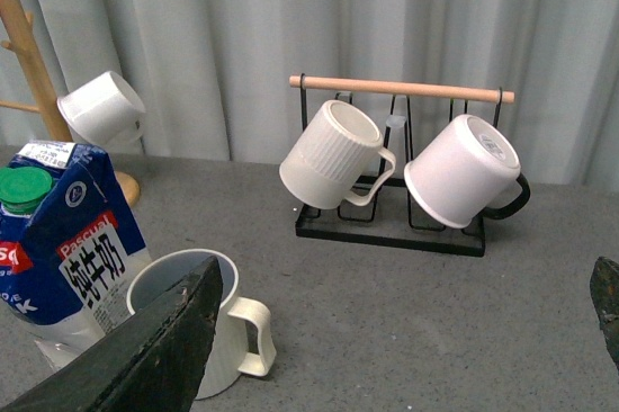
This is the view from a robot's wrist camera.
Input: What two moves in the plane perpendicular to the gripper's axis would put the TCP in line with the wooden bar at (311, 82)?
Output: 2.6 in left, 4.0 in down
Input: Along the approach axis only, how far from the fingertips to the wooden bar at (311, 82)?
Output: around 16.3 in
